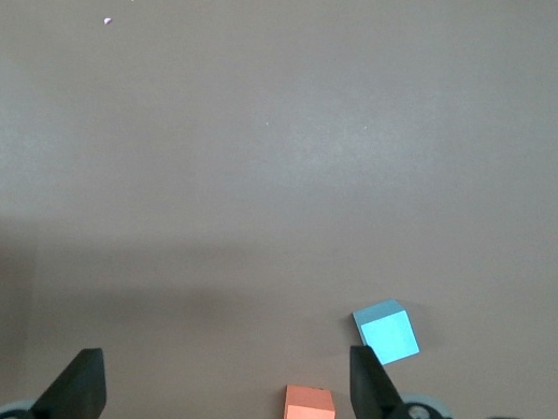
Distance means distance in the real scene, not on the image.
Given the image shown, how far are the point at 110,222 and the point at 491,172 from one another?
545 millimetres

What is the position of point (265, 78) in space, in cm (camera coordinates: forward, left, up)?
(58.0, 2.0, 18.3)

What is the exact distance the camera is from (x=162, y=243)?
59.1 centimetres

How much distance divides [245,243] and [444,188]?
11.39 inches

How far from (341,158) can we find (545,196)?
289 mm

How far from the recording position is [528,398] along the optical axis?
0.611 m

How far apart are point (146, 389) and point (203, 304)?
0.154m

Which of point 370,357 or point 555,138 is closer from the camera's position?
point 370,357

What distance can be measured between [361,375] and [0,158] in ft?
2.082

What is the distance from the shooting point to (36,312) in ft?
1.949

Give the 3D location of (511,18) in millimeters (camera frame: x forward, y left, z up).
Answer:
(579, -319, 263)

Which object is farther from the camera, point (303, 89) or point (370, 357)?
point (303, 89)

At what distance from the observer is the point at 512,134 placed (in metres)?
0.589

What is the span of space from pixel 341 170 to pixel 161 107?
269mm

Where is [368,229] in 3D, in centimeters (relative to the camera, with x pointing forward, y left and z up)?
(59.5, -12.5, -2.8)

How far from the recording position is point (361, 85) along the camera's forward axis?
582mm

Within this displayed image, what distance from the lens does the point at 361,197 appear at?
59.2cm

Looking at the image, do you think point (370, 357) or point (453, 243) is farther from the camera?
point (453, 243)

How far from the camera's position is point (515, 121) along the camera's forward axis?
588mm

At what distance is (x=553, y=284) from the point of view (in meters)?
0.602

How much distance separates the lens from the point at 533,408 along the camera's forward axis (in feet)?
2.006
